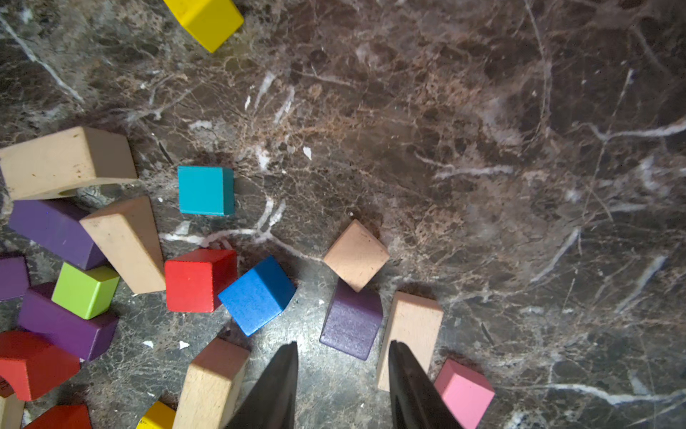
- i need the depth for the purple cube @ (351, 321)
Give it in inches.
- 5.5 inches.
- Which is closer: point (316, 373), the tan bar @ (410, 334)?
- The tan bar @ (410, 334).
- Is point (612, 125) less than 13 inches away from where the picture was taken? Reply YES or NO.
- YES.
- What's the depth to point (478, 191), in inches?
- 6.1 inches.
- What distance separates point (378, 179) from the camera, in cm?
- 15.8 centimetres.
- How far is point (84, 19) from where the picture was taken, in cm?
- 16.0 centimetres.
